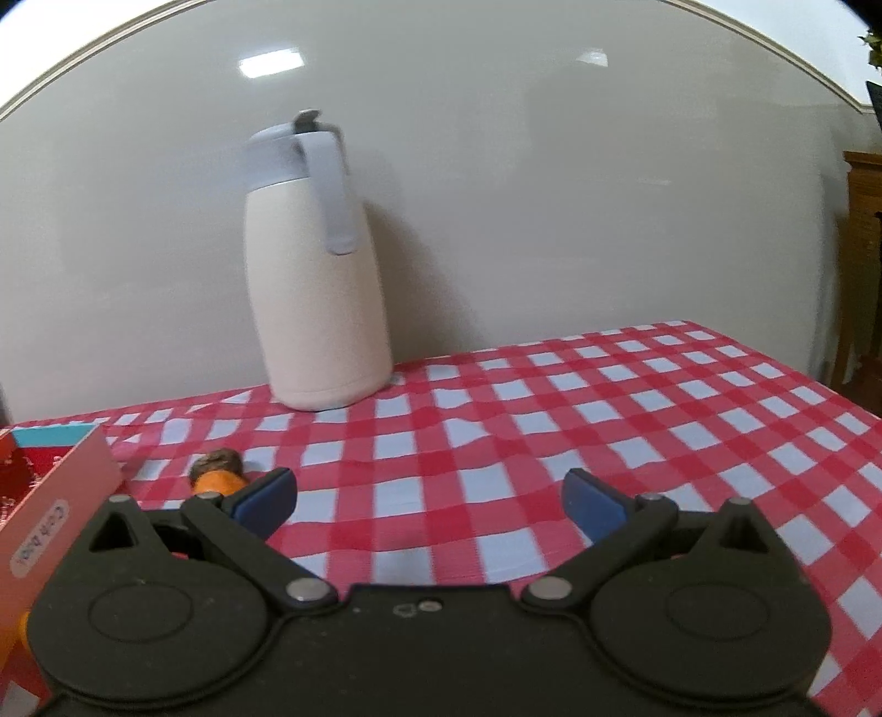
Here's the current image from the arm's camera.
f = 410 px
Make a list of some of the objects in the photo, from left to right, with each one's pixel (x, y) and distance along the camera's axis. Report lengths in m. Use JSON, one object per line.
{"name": "orange fruit", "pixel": [226, 482], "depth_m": 0.222}
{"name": "white thermos jug", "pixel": [315, 290], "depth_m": 0.334}

